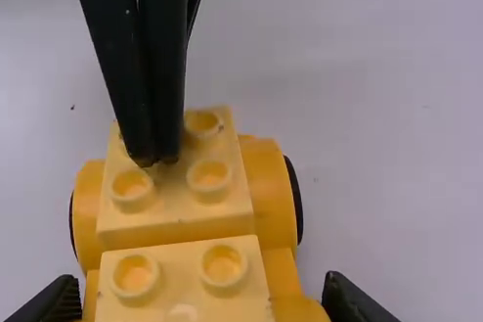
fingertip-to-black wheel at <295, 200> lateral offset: 26 millimetres to the right
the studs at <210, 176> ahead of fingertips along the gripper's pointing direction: 6 millimetres
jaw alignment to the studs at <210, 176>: 2 millimetres to the right, 30 millimetres up
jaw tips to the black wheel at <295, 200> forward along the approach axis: 19 millimetres
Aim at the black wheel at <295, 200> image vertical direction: up
